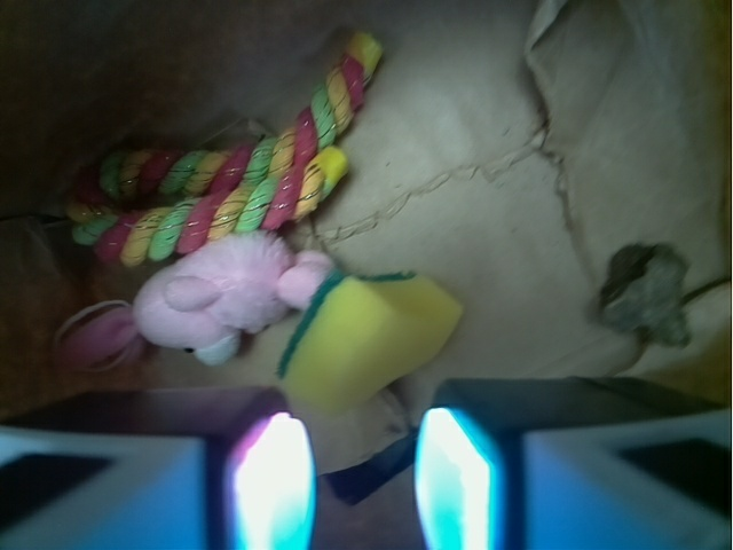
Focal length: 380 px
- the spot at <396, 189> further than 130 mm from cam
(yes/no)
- Yes
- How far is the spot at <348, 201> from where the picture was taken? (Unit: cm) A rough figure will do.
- Approximately 18 cm
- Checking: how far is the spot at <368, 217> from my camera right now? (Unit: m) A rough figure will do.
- Approximately 0.18 m
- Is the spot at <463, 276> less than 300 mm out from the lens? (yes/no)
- Yes
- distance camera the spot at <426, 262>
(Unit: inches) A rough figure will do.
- Approximately 7 in
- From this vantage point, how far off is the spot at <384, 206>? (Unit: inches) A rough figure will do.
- Approximately 7 in
